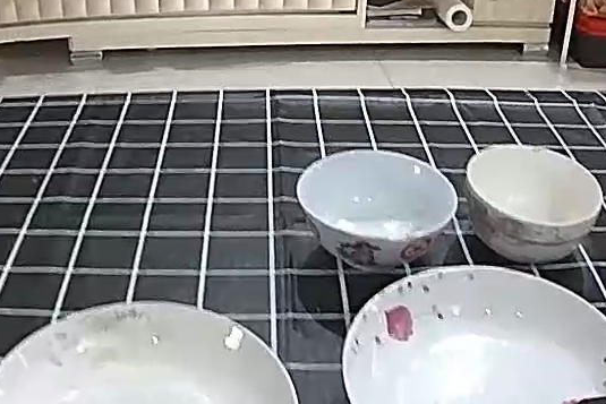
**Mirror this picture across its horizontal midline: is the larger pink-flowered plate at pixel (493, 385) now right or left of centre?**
right

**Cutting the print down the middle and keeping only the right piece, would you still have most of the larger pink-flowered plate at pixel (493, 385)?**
yes

